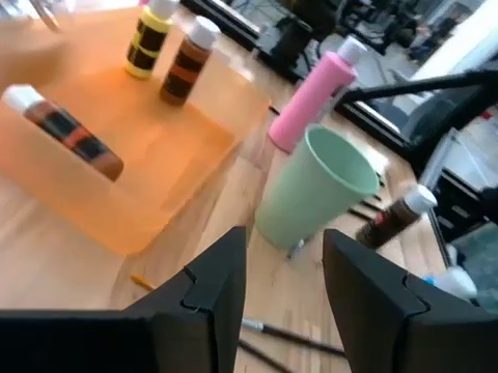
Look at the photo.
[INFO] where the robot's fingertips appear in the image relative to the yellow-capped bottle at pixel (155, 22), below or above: below
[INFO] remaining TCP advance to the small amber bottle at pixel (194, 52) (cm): 29.3
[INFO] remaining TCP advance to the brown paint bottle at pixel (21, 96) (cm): 16.5
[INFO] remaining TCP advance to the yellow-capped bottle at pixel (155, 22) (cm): 29.8
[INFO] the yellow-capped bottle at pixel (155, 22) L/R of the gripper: left
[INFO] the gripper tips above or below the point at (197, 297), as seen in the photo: above
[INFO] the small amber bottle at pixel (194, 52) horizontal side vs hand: left
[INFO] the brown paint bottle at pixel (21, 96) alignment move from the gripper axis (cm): left by 18.7, up by 3.5
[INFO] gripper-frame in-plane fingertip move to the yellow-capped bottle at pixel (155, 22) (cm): left by 11.6, up by 10.2
